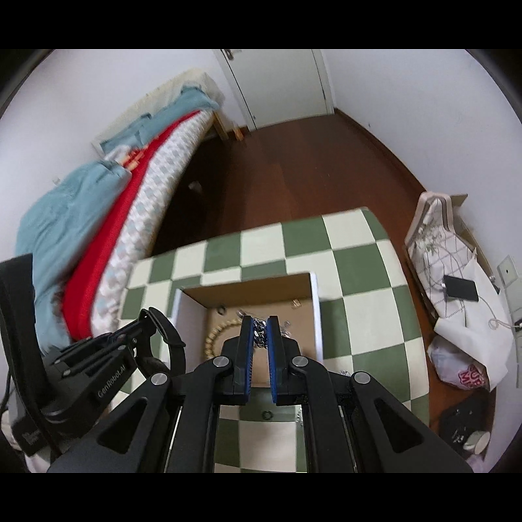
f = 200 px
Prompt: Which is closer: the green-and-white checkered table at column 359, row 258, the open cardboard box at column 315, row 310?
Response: The open cardboard box

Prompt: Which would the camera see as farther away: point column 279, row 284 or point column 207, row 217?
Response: Point column 207, row 217

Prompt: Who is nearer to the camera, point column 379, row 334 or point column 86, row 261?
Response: Point column 379, row 334

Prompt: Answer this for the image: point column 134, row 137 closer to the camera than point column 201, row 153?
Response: Yes

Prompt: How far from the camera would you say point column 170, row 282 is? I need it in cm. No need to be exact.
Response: 38 cm

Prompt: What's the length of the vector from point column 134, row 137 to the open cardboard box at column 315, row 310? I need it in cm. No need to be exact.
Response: 222 cm

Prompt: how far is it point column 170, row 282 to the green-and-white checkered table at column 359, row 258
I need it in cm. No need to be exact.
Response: 35 cm

